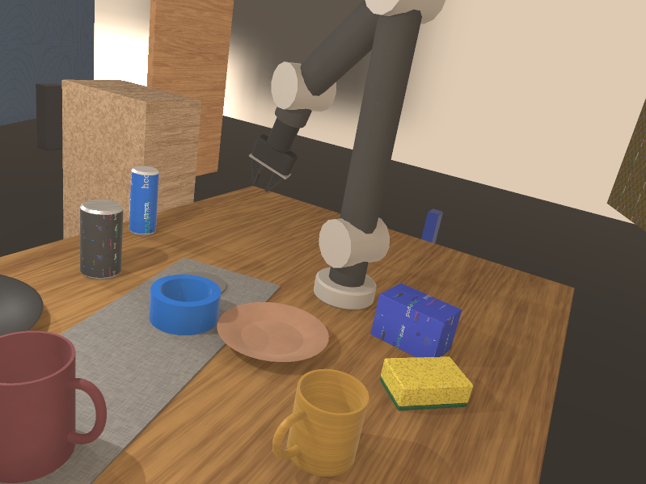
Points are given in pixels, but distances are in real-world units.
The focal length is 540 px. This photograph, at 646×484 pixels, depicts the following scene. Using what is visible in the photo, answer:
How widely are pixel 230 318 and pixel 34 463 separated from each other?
35.2cm

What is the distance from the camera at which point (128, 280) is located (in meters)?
0.913

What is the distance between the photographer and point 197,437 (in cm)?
60.4

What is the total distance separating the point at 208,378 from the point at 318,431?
0.204 m

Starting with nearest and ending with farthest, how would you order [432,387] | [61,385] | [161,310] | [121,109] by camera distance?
[61,385] → [432,387] → [161,310] → [121,109]

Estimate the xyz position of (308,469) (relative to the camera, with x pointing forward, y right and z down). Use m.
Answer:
(0.581, -0.016, 0.246)

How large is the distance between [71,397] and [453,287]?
2.583ft

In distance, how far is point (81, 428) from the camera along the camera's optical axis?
58.3cm

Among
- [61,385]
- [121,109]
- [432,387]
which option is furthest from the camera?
[121,109]

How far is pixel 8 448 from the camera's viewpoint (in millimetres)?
491

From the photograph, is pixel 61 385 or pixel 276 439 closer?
pixel 61 385

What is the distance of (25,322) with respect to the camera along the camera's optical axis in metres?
0.721

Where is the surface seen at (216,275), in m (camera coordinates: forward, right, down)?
(0.969, -0.192, 0.061)

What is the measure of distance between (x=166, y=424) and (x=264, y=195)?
0.937 m

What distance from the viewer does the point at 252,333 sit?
0.811m

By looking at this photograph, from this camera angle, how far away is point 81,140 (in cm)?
214.8

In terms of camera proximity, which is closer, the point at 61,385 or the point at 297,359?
the point at 61,385

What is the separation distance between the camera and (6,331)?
0.710 meters

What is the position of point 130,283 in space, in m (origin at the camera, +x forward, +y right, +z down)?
(0.907, -0.324, 0.070)

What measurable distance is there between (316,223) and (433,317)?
592 mm

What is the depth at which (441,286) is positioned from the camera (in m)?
1.108

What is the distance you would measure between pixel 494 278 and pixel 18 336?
3.126 feet
